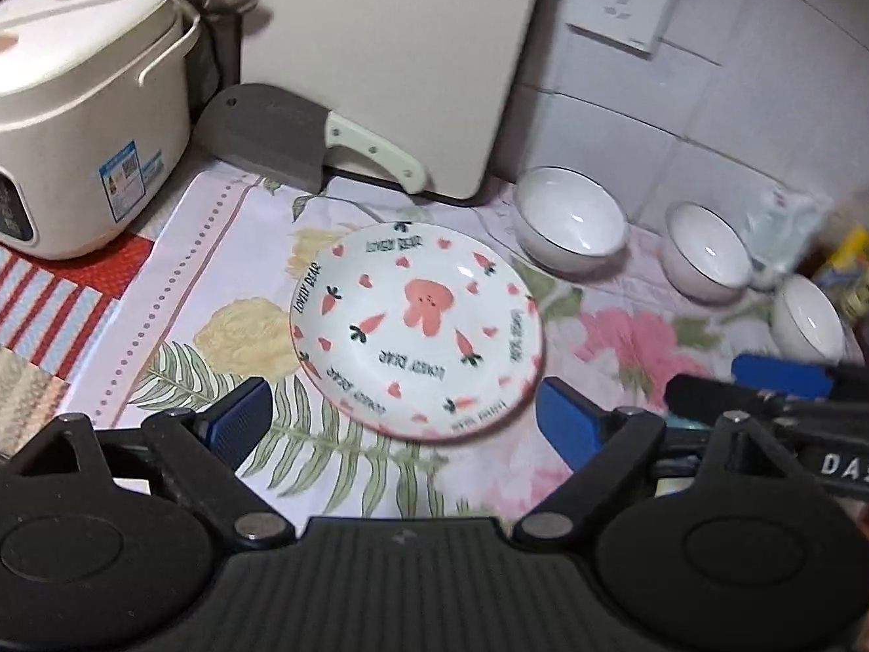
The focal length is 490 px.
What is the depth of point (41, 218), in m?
0.323
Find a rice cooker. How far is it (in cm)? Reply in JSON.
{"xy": [61, 115], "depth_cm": 27.7}
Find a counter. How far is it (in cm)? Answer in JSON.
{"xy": [186, 312], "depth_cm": 37.9}
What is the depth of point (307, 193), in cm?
48.0
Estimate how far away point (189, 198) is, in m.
0.444
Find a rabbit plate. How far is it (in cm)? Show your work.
Pixel: (417, 329)
Edge pixels: (288, 321), (543, 341)
Size in the image = sqrt((543 - 288)^2 + (341 - 321)^2) = 256 px
Real size ≈ 19.8 cm
Depth = focal length * real size / size in the image = 490 * 19.8 / 256 = 37.9 cm
